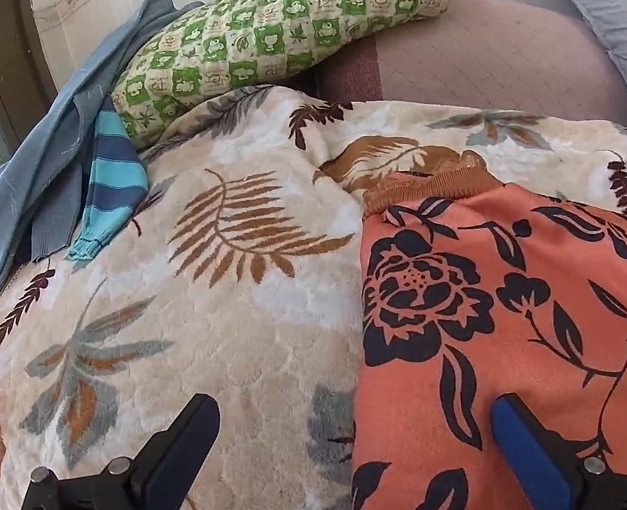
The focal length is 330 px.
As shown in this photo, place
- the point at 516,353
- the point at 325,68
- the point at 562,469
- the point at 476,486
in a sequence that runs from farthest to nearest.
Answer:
the point at 325,68
the point at 516,353
the point at 476,486
the point at 562,469

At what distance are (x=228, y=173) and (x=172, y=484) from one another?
31.3cm

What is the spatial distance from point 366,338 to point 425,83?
44.0 cm

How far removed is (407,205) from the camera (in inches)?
6.74

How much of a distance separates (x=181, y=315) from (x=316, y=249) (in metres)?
0.105

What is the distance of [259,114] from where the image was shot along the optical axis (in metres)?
0.384

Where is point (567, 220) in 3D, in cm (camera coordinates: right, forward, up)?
(14.5, 14.5, 2.7)

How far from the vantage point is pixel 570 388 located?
8.5cm

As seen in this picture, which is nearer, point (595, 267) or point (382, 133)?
point (595, 267)

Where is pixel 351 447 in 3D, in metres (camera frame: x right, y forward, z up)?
(0.016, 0.130, -0.089)

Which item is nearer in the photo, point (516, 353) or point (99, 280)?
point (516, 353)

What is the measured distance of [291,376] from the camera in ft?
0.536

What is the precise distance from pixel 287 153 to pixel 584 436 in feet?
1.111

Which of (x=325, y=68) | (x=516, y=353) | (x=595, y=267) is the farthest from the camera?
(x=325, y=68)

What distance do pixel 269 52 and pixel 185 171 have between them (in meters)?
0.187

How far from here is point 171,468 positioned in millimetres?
68

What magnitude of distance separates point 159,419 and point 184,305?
8.3 centimetres

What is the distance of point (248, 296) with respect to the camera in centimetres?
20.9

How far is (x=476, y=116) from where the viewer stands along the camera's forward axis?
0.352 meters

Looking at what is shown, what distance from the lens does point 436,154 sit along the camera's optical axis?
30.5 centimetres

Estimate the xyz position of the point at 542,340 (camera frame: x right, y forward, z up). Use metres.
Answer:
(0.090, 0.101, -0.031)

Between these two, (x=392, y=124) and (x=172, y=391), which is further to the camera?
(x=392, y=124)

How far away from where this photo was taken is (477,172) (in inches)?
6.51
